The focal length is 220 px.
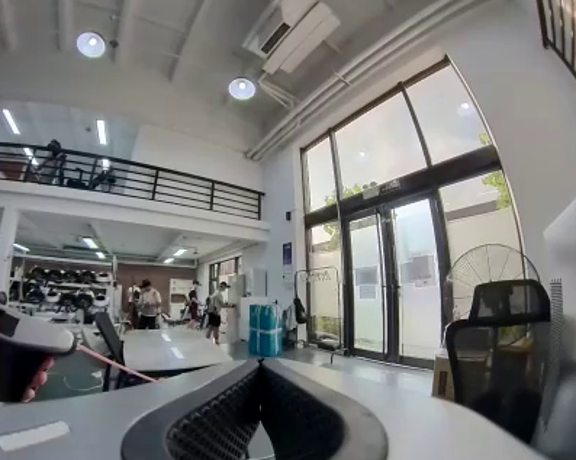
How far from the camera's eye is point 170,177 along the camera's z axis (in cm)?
430.3

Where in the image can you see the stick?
(100, 357)

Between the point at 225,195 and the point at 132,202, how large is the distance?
214.7cm

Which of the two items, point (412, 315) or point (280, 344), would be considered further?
point (280, 344)

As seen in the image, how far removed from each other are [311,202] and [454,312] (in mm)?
3354

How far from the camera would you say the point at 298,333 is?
156.10 inches

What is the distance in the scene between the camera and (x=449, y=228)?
101.04 inches

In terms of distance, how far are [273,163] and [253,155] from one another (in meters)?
0.67

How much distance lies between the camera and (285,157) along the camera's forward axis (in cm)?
519.6

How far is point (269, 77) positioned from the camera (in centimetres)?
446.0

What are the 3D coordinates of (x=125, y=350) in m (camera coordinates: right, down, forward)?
(-1.082, 0.799, 1.090)

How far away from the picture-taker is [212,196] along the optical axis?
4770 millimetres

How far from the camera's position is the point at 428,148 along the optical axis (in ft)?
9.50

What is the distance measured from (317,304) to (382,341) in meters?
1.44

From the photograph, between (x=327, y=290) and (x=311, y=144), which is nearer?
(x=327, y=290)

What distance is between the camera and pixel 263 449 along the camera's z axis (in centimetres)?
108.5

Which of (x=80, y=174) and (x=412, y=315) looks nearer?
(x=412, y=315)

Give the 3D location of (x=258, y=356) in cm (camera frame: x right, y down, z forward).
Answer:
(-46.2, 215.6, 333.2)
